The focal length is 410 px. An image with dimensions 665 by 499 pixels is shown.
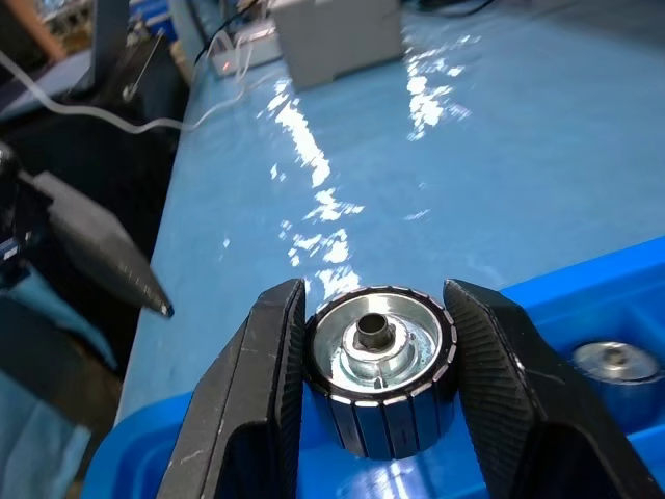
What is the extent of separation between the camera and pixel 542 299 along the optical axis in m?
0.161

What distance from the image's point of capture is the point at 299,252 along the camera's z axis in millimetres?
332

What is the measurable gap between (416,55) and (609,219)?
1.435ft

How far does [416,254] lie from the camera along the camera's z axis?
0.964ft

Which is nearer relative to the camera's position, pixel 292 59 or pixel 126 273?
pixel 126 273

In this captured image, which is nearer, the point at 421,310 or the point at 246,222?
the point at 421,310

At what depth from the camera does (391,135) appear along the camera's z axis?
439mm

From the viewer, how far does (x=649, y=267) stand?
159 millimetres

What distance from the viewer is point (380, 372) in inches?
3.14

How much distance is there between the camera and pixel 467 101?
452mm

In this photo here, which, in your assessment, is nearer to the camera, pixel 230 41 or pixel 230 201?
pixel 230 201

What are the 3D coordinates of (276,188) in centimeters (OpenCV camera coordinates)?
(-5.0, -6.6, 41.9)

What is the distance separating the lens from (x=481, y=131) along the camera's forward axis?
1.299 ft

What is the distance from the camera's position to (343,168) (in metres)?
0.412

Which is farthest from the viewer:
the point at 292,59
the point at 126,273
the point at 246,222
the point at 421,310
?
the point at 292,59

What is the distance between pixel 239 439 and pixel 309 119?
0.519 m

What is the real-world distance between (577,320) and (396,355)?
0.120 metres

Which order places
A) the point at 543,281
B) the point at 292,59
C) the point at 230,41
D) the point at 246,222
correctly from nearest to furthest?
the point at 543,281
the point at 246,222
the point at 292,59
the point at 230,41

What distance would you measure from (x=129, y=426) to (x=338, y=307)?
4.48 inches

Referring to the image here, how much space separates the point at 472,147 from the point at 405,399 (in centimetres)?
35.2

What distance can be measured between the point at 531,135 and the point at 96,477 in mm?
394

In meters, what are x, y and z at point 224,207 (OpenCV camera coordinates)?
(-0.103, -0.047, 0.420)

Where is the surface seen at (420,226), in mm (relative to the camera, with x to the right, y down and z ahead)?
(72, -21, 316)
